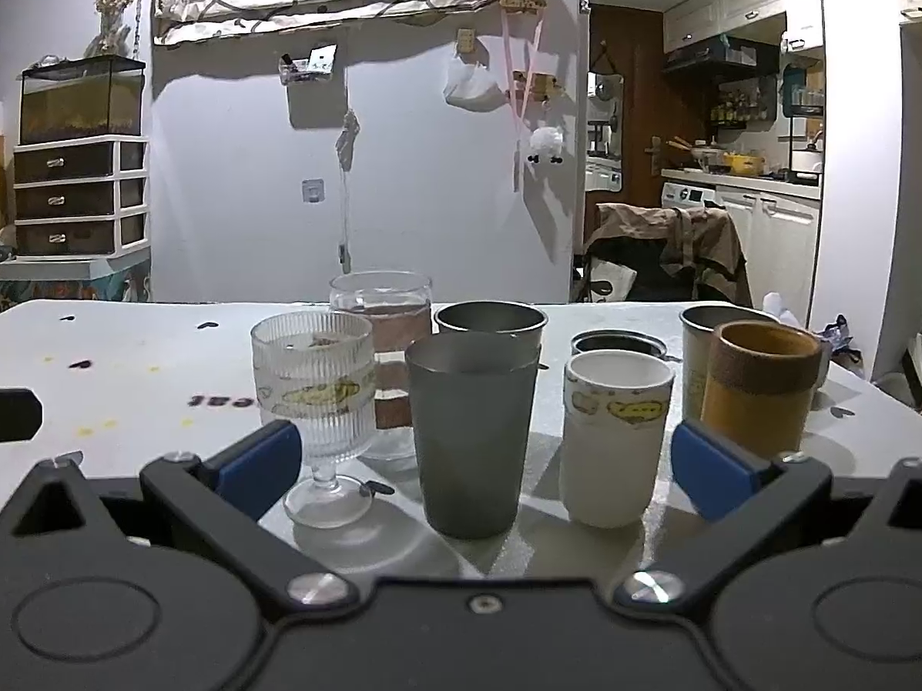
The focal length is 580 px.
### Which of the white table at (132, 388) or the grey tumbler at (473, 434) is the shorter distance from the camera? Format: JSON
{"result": "grey tumbler"}

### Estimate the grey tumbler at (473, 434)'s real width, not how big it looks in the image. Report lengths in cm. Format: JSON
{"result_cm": 6.4}

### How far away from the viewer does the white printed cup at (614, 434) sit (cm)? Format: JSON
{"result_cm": 30.3}

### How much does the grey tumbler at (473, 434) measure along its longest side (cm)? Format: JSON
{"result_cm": 12.7}

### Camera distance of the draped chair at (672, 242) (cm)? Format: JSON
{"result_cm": 143.6}

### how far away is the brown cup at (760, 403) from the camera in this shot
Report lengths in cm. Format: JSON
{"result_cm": 29.8}

